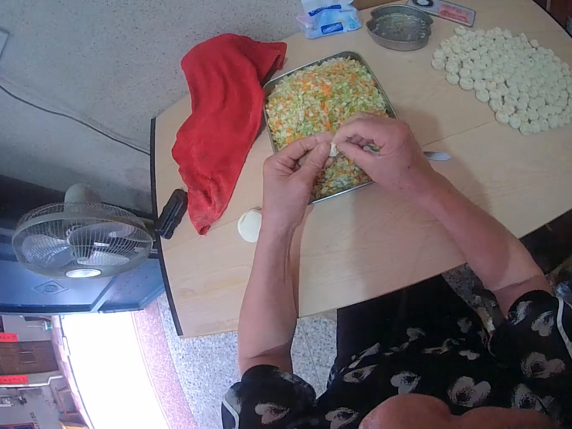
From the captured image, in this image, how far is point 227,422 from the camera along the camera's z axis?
0.269 m

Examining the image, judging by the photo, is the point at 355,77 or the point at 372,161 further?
the point at 355,77

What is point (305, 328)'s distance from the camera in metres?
1.091

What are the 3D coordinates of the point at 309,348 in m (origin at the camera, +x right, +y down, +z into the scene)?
(0.100, 0.615, 1.076)

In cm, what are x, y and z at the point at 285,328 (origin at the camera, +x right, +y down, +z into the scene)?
(-0.3, 16.8, 35.5)

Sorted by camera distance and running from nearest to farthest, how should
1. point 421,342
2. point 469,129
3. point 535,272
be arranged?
point 535,272 < point 469,129 < point 421,342

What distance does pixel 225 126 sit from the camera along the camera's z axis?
0.454m

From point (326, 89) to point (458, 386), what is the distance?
0.437 meters

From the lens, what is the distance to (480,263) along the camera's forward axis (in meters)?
0.269

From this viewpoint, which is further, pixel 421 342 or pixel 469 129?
pixel 421 342

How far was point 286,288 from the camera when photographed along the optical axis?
35.9 cm

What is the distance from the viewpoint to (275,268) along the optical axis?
1.105 feet

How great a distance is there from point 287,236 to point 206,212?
0.211 meters

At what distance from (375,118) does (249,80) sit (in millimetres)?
282

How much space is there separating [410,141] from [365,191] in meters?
0.140

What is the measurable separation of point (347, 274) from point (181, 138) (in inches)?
17.08

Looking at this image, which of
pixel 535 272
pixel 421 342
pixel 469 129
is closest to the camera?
pixel 535 272

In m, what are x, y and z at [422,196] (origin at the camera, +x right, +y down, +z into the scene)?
(0.157, -0.021, 0.269)

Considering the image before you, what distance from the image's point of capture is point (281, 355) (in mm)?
350

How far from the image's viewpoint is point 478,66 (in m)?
0.315

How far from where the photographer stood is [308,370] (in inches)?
41.93

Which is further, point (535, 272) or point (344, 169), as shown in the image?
point (344, 169)

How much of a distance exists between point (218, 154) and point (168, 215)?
172mm
